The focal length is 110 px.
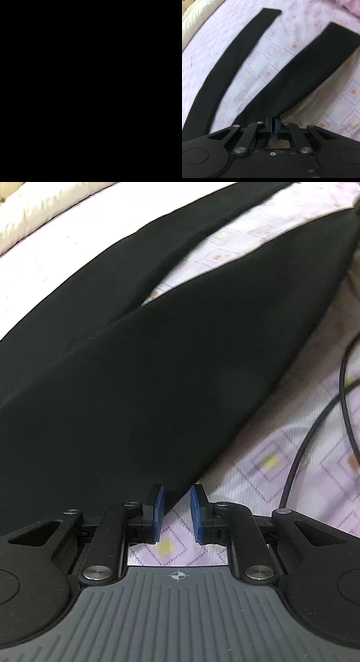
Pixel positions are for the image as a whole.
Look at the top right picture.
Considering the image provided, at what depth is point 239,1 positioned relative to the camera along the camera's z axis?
477 mm

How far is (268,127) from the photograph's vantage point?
0.101 m

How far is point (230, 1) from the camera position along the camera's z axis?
0.539m

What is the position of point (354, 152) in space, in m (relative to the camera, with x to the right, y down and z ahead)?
(0.050, 0.037, 0.045)

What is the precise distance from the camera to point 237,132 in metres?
0.082

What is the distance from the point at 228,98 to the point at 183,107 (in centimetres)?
32.3

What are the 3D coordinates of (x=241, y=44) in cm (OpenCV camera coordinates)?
(-9.3, -13.9, 32.2)

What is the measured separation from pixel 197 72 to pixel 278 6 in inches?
16.66

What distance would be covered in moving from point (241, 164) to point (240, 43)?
1.139ft

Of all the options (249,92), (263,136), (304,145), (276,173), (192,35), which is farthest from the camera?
(192,35)

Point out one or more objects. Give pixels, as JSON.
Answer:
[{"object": "pants", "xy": [300, 76]}, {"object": "bed", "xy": [353, 97]}]

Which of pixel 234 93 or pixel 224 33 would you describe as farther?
pixel 224 33

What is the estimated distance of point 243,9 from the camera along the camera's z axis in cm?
41.6

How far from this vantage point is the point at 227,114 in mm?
274

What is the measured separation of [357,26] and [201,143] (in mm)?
352

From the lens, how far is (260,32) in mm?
303

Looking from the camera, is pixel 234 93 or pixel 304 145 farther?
pixel 234 93

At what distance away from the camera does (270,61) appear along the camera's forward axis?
10.21 inches
